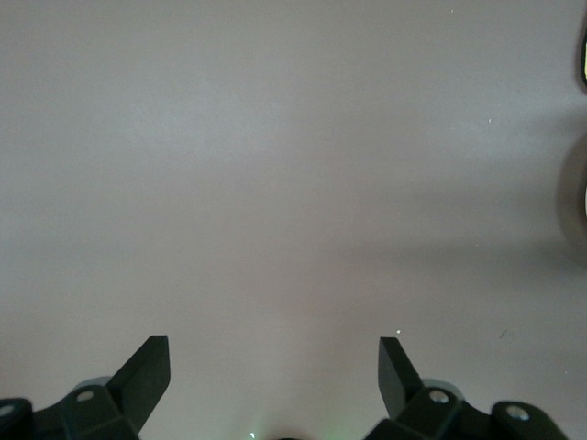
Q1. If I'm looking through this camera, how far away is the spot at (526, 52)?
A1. I'd say 551 mm.

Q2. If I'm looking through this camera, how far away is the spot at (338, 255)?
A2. I'd say 632 mm.

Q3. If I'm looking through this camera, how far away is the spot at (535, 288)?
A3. I'd say 623 mm.

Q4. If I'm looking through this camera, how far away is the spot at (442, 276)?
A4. I'd say 628 mm.

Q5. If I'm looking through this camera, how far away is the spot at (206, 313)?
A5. I'd say 669 mm.

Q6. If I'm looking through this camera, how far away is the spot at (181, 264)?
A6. I'd say 654 mm.

